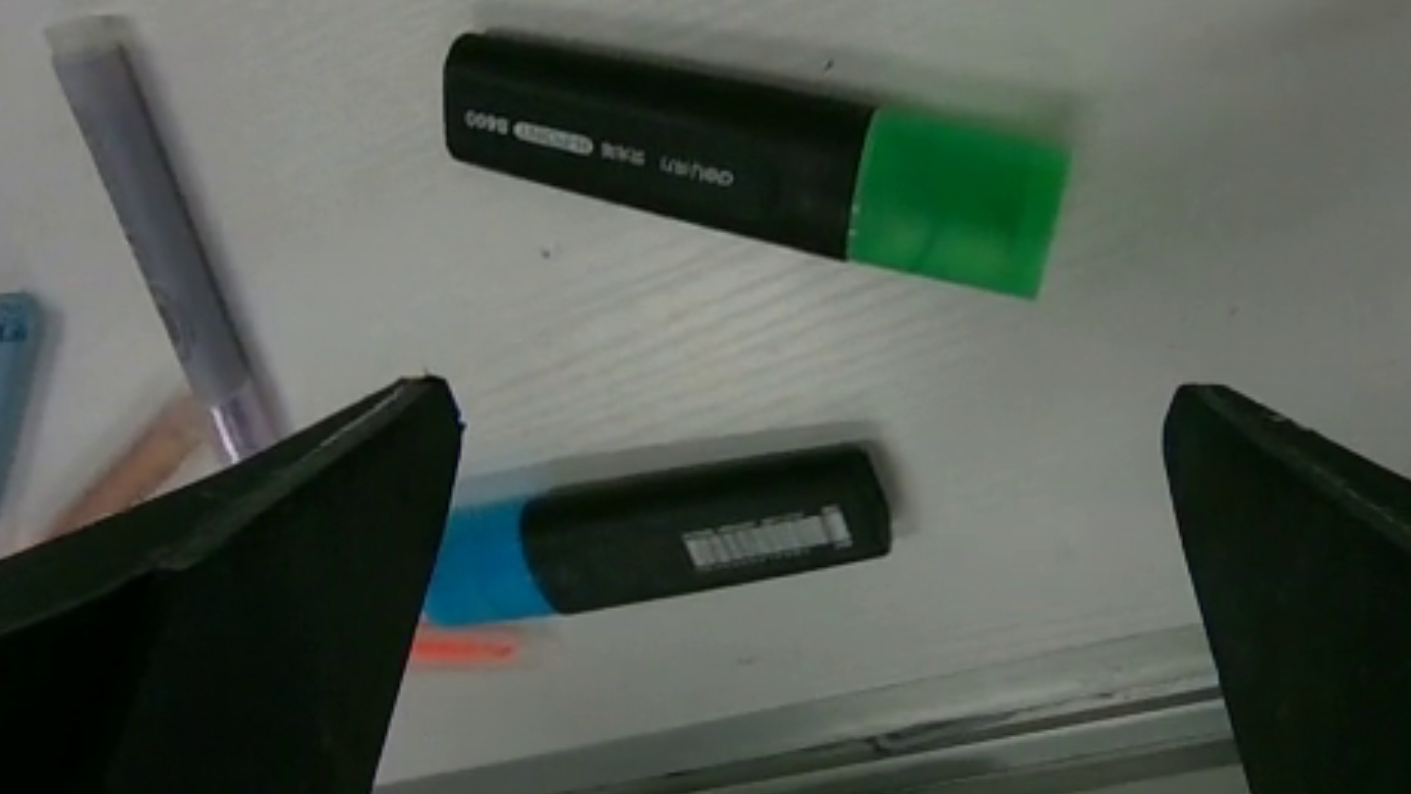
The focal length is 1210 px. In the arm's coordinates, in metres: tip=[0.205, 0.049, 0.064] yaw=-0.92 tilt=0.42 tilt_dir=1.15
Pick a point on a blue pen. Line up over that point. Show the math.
Blue pen: pixel (10, 322)
Going straight down, the gripper lands at: (872, 228)
Error right in the image ~ -0.187 m
Error up in the image ~ -0.045 m
Image right, in the arm's axes = (cos(yaw), sin(yaw)) = (cos(-0.92), sin(-0.92)) = (0.606, -0.796)
Image up, in the arm's axes = (-sin(yaw), cos(yaw)) = (0.796, 0.606)
Move = error right * image right + error up * image up = -0.187 * (0.606, -0.796) + (-0.045) * (0.796, 0.606) = (-0.149, 0.122) m
New position = tip + move = (0.205, 0.049) + (-0.149, 0.122) = (0.056, 0.171) m
Distance to move = sqrt((-0.149)**2 + 0.122**2) = 0.193 m
Lined up already (within 0.02 m)? 0.193 >= 0.02, so no
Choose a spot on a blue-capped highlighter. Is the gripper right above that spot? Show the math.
Blue-capped highlighter: pixel (648, 535)
Going straight down, the gripper lands at: (872, 228)
Error right in the image ~ -0.044 m
Error up in the image ~ -0.074 m
Image right, in the arm's axes = (cos(yaw), sin(yaw)) = (cos(-0.92), sin(-0.92)) = (0.606, -0.796)
Image up, in the arm's axes = (-sin(yaw), cos(yaw)) = (0.796, 0.606)
Move = error right * image right + error up * image up = -0.044 * (0.606, -0.796) + (-0.074) * (0.796, 0.606) = (-0.086, -0.010) m
New position = tip + move = (0.205, 0.049) + (-0.086, -0.010) = (0.119, 0.039) m
Distance to move = sqrt((-0.086)**2 + (-0.010)**2) = 0.087 m
Lined up (within 0.02 m)? 0.087 >= 0.02, so no
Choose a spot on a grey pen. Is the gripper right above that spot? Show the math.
Grey pen: pixel (93, 47)
Going straight down, the gripper lands at: (872, 228)
Error right in the image ~ -0.152 m
Error up in the image ~ 0.017 m
Image right, in the arm's axes = (cos(yaw), sin(yaw)) = (cos(-0.92), sin(-0.92)) = (0.606, -0.796)
Image up, in the arm's axes = (-sin(yaw), cos(yaw)) = (0.796, 0.606)
Move = error right * image right + error up * image up = -0.152 * (0.606, -0.796) + 0.017 * (0.796, 0.606) = (-0.079, 0.131) m
New position = tip + move = (0.205, 0.049) + (-0.079, 0.131) = (0.126, 0.180) m
Distance to move = sqrt((-0.079)**2 + 0.131**2) = 0.153 m
Lined up (within 0.02 m)? 0.153 >= 0.02, so no
